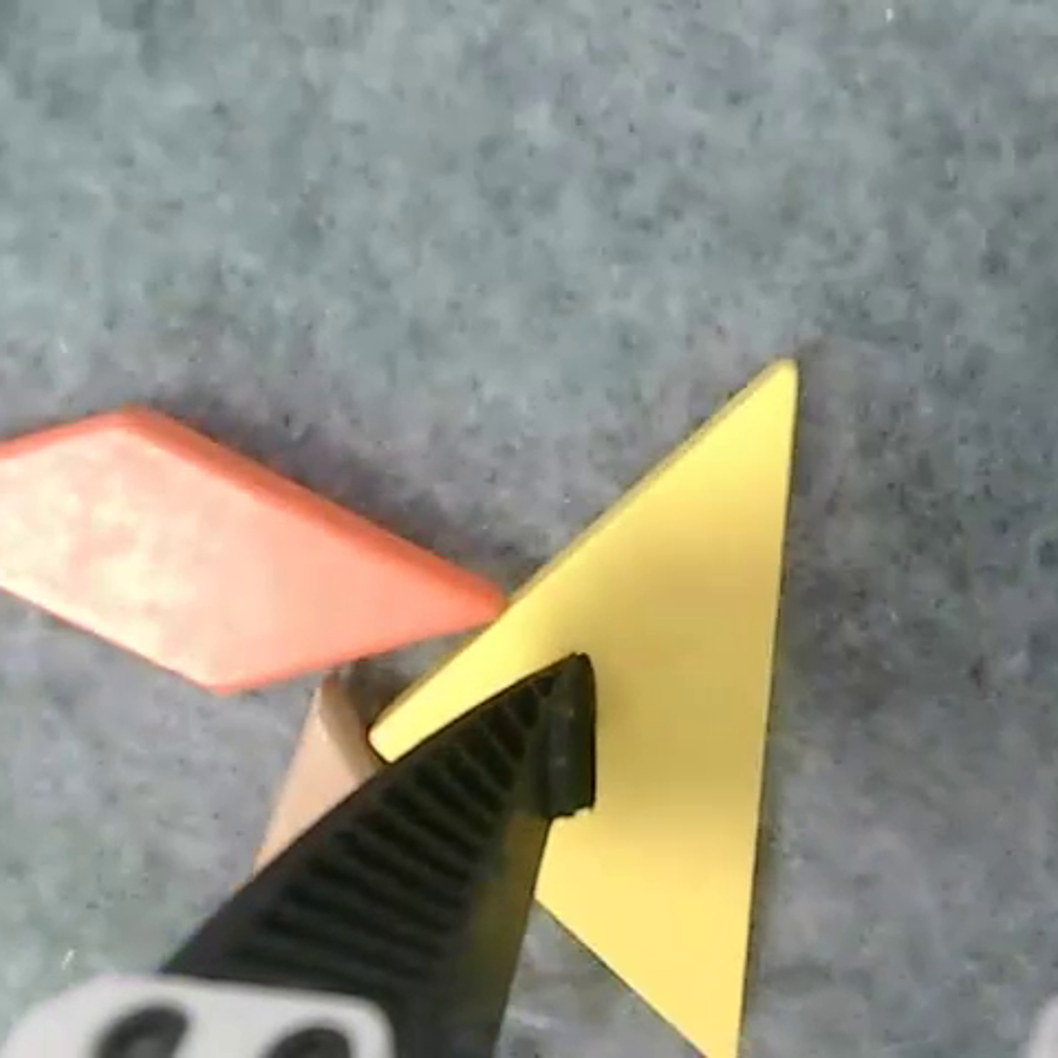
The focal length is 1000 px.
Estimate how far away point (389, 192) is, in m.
0.120
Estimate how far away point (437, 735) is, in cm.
10.6
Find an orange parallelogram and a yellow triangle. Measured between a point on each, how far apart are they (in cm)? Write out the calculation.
Orange parallelogram: pixel (190, 571), depth ≈ 12.0 cm
Yellow triangle: pixel (653, 684), depth ≈ 12.8 cm
Gap in the image plane ≈ 5.7 cm
Depth gap = 12.8 - 12.0 = 0.8 cm
Straight-line distance = sqrt(gap in the image plane^2 + depth gap^2) = sqrt(5.7^2 + 0.8^2) = 5.8 cm
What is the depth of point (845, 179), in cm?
12.2
